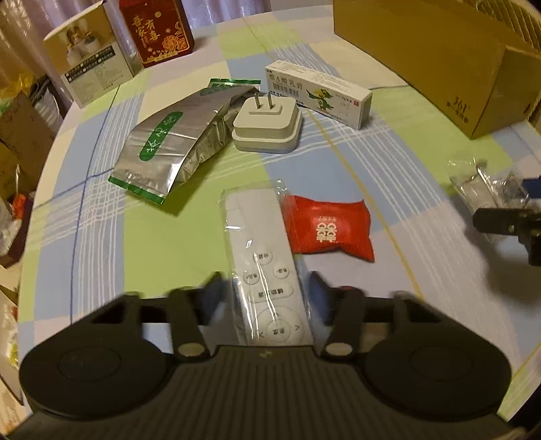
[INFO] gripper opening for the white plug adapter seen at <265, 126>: 6.4 centimeters.
